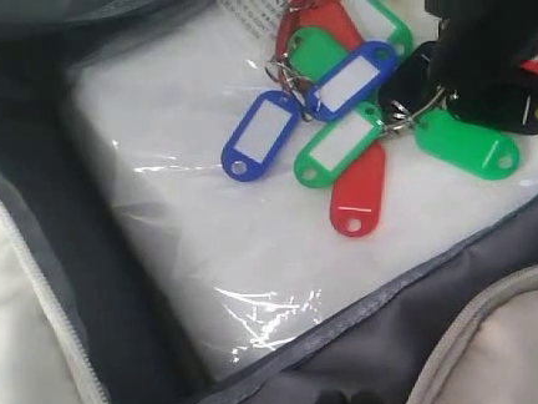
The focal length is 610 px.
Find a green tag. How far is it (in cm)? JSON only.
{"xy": [481, 150], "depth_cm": 25.6}
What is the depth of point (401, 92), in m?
0.265
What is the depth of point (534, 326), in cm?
20.8
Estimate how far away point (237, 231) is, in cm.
27.2
